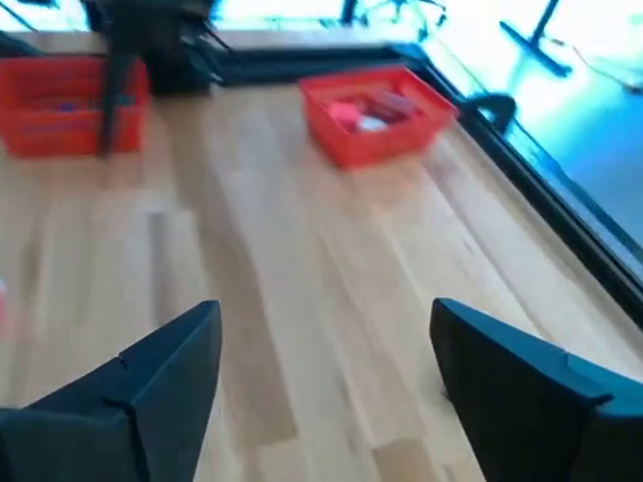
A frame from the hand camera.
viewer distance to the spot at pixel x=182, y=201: 422 mm.
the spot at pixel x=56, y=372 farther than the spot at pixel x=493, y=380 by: 212 mm.
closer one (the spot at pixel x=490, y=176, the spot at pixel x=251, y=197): The spot at pixel x=251, y=197.
